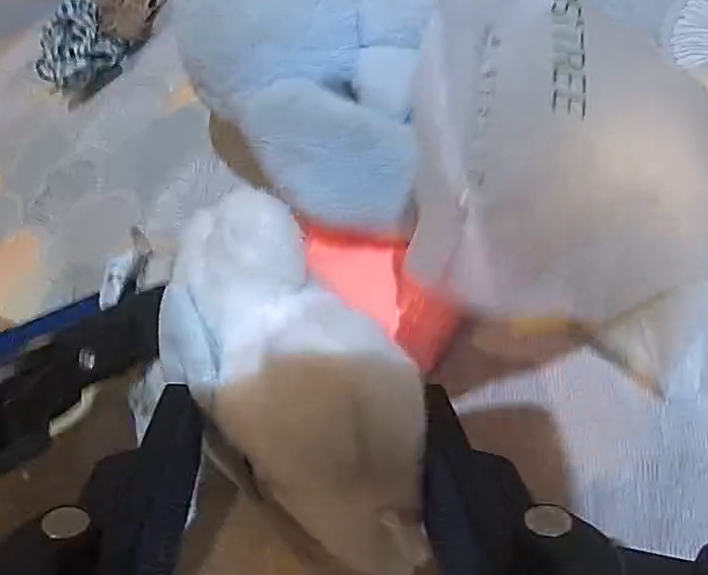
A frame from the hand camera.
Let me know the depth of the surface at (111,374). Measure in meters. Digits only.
0.151
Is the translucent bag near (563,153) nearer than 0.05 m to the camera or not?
no
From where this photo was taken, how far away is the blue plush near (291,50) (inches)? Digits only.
6.3
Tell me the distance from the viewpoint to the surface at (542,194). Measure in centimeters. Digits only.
7.6
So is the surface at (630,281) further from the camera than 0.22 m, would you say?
no
